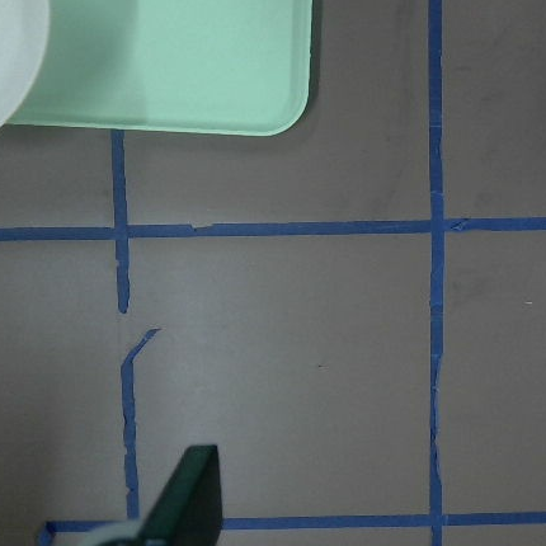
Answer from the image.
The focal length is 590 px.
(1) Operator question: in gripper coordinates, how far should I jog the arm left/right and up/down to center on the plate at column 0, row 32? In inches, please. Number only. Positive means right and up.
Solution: [-10.9, 7.3]
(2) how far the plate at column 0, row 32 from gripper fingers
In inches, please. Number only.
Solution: 17.5
